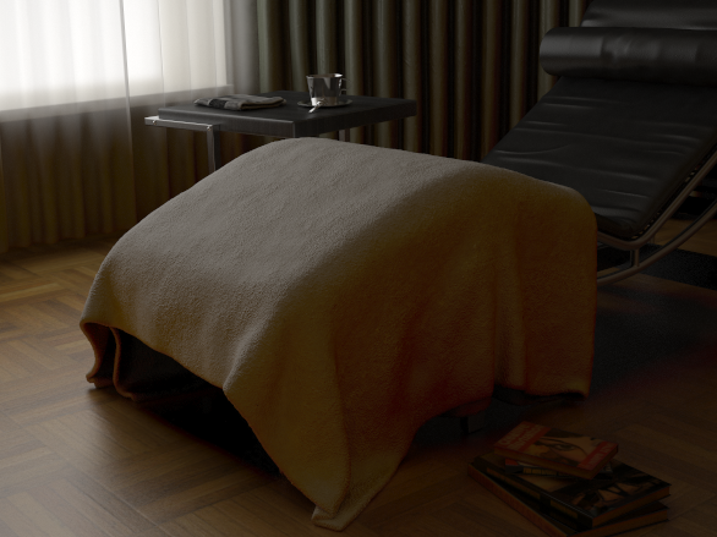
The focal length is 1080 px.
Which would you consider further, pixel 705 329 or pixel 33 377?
pixel 705 329

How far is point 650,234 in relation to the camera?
2.43m

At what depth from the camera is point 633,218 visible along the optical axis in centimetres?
244

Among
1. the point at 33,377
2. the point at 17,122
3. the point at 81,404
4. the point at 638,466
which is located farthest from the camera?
the point at 17,122

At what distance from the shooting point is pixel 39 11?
3.27m

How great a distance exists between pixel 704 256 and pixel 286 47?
5.72 feet

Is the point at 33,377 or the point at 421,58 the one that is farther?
the point at 421,58

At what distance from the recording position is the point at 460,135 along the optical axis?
3.84 m

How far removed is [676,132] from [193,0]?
1.79 metres

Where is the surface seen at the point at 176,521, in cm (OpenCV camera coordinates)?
(-30, 42, 178)

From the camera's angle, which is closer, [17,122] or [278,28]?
[17,122]

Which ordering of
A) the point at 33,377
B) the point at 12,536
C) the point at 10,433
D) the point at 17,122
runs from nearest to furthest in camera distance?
1. the point at 12,536
2. the point at 10,433
3. the point at 33,377
4. the point at 17,122

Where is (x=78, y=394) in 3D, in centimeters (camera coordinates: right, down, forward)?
(-61, 27, 231)

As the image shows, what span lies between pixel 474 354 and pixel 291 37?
2.03m

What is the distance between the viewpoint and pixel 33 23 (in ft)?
10.7

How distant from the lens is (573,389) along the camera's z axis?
223 centimetres

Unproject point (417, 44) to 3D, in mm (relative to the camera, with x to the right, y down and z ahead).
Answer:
(202, -769, 3717)

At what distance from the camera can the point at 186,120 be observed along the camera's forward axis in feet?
9.43

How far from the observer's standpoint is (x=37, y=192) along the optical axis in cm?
341

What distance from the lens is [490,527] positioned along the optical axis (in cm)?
177

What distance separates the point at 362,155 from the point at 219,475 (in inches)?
27.3

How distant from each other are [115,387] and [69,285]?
906 mm

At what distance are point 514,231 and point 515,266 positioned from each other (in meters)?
0.07
